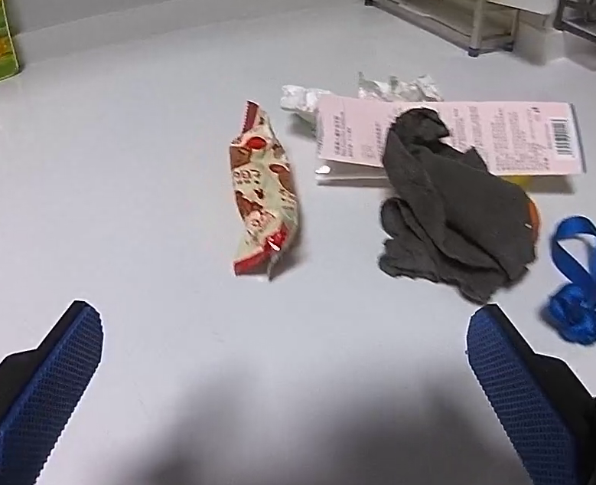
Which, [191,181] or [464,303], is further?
[191,181]

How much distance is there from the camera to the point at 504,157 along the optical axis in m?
0.282

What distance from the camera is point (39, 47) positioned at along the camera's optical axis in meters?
0.449

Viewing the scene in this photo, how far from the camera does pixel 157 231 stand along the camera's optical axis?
269 millimetres

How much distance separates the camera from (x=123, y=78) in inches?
16.55

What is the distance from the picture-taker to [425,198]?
24.1 centimetres

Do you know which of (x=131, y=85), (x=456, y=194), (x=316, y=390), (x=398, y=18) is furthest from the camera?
(x=398, y=18)

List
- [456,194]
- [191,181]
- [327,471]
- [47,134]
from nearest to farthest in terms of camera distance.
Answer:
[327,471] → [456,194] → [191,181] → [47,134]

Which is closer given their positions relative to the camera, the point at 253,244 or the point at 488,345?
the point at 488,345

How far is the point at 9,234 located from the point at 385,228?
234 millimetres

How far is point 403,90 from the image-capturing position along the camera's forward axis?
1.016 feet

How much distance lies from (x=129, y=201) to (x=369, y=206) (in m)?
0.153

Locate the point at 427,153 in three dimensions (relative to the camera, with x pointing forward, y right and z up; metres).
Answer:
(0.255, 0.073, 0.049)

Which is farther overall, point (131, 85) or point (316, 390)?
point (131, 85)

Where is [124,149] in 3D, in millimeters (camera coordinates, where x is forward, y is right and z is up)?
(330, -130, 67)

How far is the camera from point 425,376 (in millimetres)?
206

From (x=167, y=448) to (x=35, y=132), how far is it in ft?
0.979

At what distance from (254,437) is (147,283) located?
0.102 metres

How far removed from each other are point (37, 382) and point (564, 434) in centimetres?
9.7

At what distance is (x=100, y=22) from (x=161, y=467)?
490mm

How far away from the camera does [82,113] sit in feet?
1.213

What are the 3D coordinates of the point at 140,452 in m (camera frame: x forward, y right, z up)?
(0.174, -0.064, -0.089)

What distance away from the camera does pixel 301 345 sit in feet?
0.715
